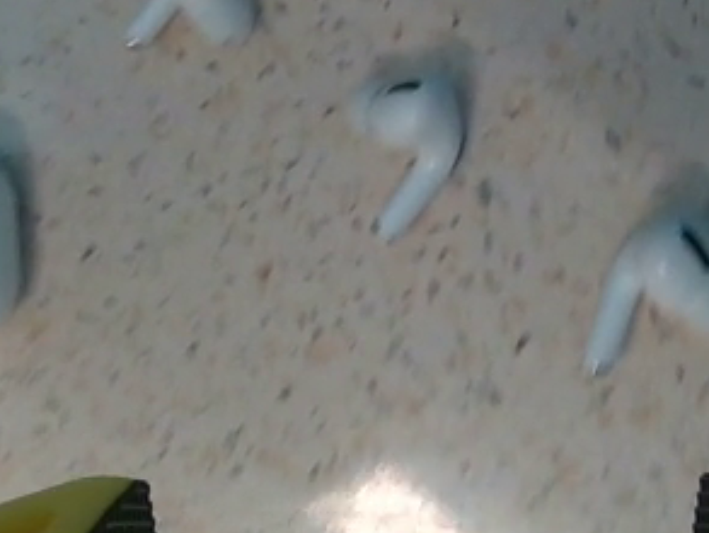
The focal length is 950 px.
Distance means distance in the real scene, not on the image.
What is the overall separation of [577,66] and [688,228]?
38 mm

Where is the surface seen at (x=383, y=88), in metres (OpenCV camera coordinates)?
(0.006, -0.034, 0.179)

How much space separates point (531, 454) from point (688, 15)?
86 millimetres

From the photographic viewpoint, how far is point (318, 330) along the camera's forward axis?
200 millimetres

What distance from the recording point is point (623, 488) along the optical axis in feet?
0.576

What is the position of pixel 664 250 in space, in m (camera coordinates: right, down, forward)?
(0.052, -0.003, 0.155)

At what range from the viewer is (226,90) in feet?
0.671

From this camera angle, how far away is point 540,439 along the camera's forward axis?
18.1cm

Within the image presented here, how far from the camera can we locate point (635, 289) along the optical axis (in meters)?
0.167

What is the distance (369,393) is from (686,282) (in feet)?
0.228

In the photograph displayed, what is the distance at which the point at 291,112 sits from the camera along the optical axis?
19.8 cm

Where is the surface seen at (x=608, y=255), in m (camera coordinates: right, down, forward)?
(0.047, -0.002, 0.173)

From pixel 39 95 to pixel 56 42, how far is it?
13 mm

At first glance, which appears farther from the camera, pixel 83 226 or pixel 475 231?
pixel 83 226

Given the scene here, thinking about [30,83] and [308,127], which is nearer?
[308,127]

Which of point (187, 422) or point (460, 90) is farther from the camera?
point (187, 422)

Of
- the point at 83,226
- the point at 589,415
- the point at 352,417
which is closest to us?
the point at 589,415

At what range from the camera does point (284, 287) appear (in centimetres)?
20.2

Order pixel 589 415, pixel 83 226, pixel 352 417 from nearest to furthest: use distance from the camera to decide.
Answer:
1. pixel 589 415
2. pixel 352 417
3. pixel 83 226

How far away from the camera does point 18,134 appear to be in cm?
23.0

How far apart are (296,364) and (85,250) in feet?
0.196

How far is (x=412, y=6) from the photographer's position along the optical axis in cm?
18.5

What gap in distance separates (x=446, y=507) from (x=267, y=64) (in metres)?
0.098
